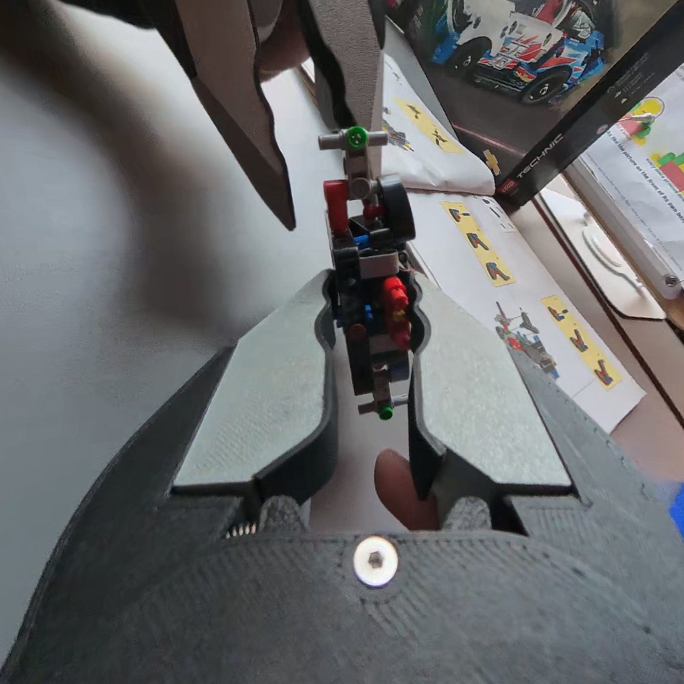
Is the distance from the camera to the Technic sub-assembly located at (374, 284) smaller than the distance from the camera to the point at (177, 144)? Yes
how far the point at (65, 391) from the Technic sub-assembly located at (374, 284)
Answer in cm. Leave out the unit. 12.2
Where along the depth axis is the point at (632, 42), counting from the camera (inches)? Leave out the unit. 10.7
